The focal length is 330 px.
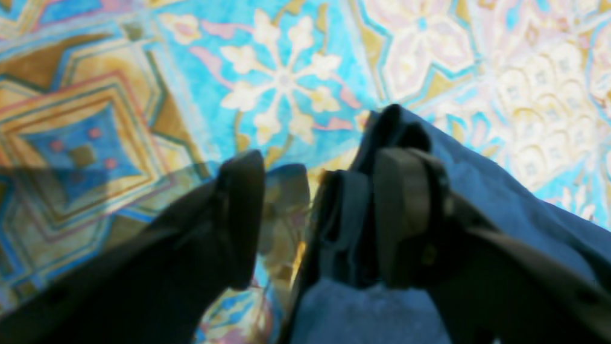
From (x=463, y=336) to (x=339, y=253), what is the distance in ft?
0.298

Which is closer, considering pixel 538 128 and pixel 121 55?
pixel 121 55

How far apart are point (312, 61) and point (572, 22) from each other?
0.675 feet

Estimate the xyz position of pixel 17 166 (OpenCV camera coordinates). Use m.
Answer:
(-0.108, -0.002, 0.131)

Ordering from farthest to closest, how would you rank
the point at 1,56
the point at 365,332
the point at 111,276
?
the point at 365,332
the point at 1,56
the point at 111,276

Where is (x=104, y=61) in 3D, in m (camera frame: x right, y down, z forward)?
(-0.080, -0.044, 0.139)

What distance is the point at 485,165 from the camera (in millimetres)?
188

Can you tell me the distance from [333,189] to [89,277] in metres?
0.119

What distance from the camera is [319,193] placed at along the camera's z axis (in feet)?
0.553

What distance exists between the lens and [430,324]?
18.0 cm

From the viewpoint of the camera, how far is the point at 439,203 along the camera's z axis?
3.17 inches

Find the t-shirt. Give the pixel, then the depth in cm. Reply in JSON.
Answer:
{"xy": [373, 333], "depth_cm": 17.5}

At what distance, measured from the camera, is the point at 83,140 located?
13.7cm

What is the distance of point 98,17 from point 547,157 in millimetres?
273

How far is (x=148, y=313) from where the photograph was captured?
70 mm

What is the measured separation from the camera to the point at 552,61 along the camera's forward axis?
22.2 cm

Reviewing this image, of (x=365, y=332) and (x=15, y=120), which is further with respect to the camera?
(x=365, y=332)

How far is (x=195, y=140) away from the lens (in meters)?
0.150
